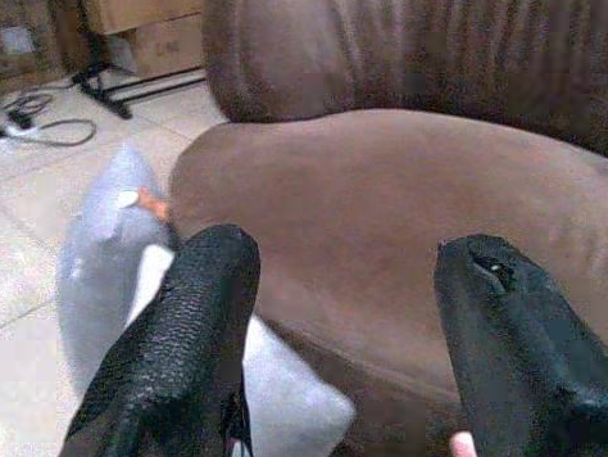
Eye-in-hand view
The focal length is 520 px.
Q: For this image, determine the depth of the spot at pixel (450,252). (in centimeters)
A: 9.5
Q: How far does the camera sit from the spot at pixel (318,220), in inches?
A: 21.7
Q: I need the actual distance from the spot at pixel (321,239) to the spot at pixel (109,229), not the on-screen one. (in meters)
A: 0.236
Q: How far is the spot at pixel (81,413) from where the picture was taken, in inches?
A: 2.4
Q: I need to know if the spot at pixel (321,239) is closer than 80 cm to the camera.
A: yes
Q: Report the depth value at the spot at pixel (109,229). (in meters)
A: 0.576
